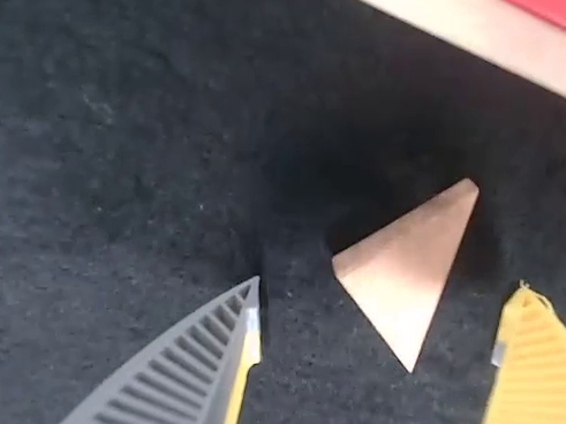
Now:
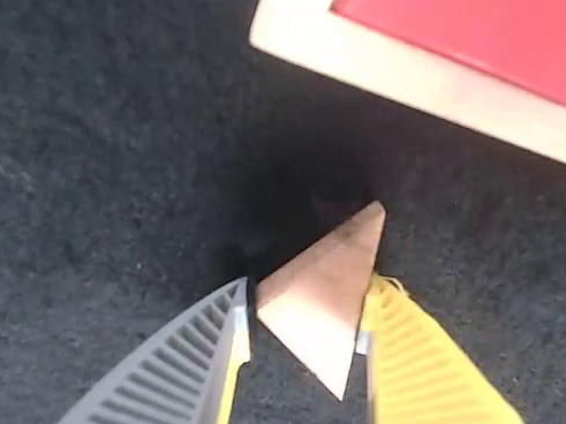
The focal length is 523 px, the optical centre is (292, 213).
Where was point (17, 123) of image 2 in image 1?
[105, 55]
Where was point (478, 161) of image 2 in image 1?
[546, 125]
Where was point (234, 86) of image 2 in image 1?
[314, 32]
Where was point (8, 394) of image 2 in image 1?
[63, 327]
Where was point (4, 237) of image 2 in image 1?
[79, 168]
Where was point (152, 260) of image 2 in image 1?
[216, 203]
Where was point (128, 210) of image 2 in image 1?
[199, 149]
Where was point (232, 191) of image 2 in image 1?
[300, 138]
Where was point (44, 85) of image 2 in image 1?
[134, 19]
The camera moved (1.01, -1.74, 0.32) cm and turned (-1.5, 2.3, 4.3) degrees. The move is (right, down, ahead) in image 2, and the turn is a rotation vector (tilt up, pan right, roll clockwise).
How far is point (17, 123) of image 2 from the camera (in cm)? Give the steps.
Match in image 1: (105, 55)
Lens distortion: small
With the camera's turn undone = (105, 55) rotated by (1.5, -2.3, -4.3) degrees = (67, 53)
Shift in y = 53 - 123 = -70 px
Pixels from centre = 53 - 213 = -160 px
Depth = (focal length · move down - pixels from centre · move ahead) / shift = (523 · (-1.74) - (-160) · 0.32) / (-70) = (-910.02 - (-51.2)) / (-70) = -858.82 / (-70) = 12.3 cm
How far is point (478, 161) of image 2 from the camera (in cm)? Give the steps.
Match in image 1: (546, 125)
Lens distortion: small
With the camera's turn undone = (546, 125) rotated by (1.5, -2.3, -4.3) degrees = (514, 95)
Shift in y = 95 - 161 = -66 px
Pixels from centre = 95 - 213 = -118 px
Depth = (focal length · move down - pixels from centre · move ahead) / shift = (523 · (-1.74) - (-118) · 0.32) / (-66) = (-910.02 - (-37.76)) / (-66) = -872.26 / (-66) = 13.2 cm
